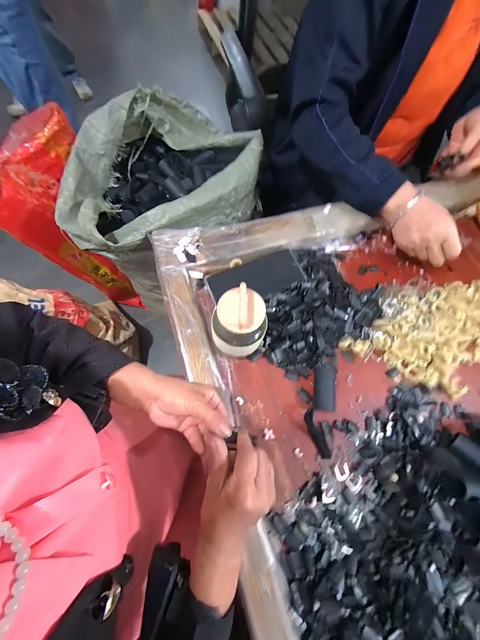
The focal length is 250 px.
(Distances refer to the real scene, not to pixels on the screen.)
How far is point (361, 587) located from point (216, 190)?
62.7cm

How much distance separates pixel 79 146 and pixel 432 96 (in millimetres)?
703

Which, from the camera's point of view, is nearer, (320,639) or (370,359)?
(320,639)

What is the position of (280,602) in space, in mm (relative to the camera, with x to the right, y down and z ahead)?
(45, 318, 277)

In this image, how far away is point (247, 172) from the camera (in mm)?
525

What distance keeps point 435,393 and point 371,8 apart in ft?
1.882

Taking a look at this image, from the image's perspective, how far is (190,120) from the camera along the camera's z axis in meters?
0.621

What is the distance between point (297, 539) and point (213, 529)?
136mm

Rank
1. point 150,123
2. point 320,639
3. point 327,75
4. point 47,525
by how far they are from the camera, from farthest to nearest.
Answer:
point 150,123
point 327,75
point 320,639
point 47,525

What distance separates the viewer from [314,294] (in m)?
0.407

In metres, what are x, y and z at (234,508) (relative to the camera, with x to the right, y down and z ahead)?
(-0.006, 0.178, 0.232)

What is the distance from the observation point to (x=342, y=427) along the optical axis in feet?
1.185

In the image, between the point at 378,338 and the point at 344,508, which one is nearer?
the point at 344,508

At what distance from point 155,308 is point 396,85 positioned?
0.761 metres

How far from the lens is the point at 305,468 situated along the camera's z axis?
342 mm

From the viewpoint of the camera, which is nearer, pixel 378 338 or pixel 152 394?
pixel 152 394

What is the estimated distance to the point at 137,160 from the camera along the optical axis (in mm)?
611

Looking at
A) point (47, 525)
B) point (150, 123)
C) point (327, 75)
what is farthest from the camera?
point (150, 123)

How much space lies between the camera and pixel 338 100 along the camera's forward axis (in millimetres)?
407

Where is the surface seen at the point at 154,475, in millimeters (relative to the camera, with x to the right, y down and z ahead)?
(-126, 229, 363)

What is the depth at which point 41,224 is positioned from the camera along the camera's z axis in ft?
2.100

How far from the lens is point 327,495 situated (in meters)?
0.324

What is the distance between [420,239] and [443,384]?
0.240m
